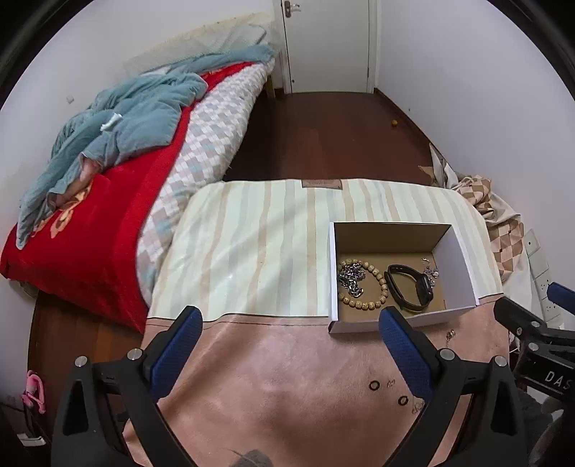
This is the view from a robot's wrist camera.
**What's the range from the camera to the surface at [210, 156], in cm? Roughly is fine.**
49cm

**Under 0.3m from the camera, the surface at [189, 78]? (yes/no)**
no

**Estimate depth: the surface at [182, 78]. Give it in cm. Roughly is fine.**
63cm

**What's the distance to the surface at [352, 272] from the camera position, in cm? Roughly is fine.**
29cm

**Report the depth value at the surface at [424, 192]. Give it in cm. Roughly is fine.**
37cm

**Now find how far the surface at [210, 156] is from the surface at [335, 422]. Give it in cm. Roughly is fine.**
58cm

